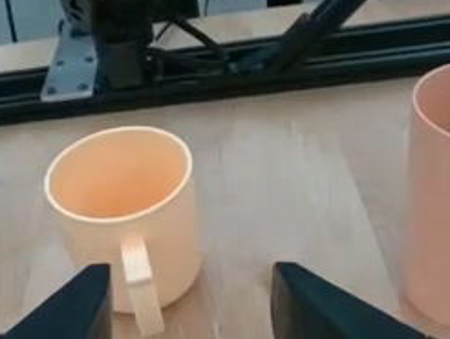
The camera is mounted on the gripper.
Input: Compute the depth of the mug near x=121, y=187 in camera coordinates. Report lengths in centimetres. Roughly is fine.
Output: From where the picture was taken, the mug near x=121, y=187 is about 38 cm away.
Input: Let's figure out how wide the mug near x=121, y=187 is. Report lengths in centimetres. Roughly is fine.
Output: Side to side, the width of the mug near x=121, y=187 is about 8 cm.
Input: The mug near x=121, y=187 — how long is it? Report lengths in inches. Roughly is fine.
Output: Along its longest axis, the mug near x=121, y=187 measures 4 in.
